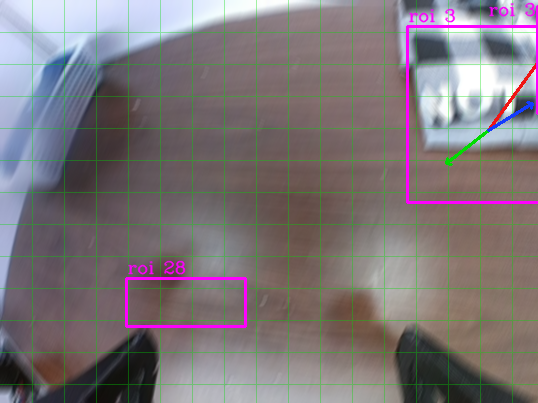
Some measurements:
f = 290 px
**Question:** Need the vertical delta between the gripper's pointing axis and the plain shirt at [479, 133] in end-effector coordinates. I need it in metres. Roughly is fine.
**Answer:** 0.06 up

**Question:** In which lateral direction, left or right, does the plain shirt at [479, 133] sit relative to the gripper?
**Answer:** right

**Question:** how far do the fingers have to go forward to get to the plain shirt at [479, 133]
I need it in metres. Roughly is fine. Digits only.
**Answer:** 0.16

